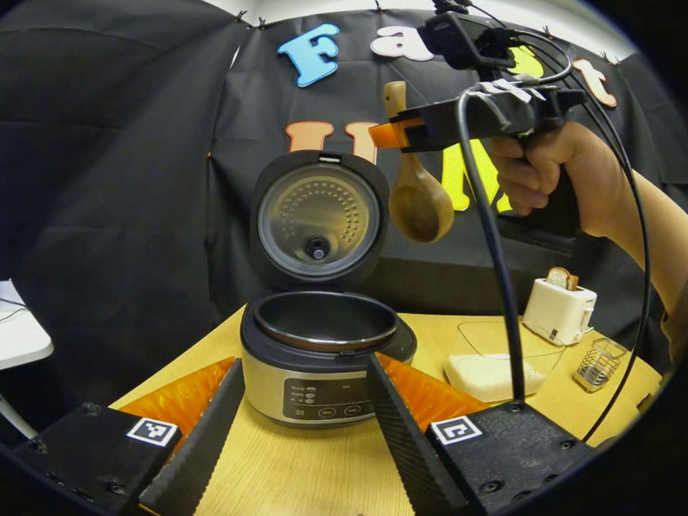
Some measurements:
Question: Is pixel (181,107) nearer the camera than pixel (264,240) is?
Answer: nope

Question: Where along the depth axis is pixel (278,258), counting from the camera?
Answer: Measured from the camera, pixel (278,258) is 41.7 cm away.

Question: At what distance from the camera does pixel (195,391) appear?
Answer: The distance between the lens and pixel (195,391) is 9.8 cm.

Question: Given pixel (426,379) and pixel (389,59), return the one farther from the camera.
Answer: Depth comparison of pixel (426,379) and pixel (389,59): the farther is pixel (389,59).

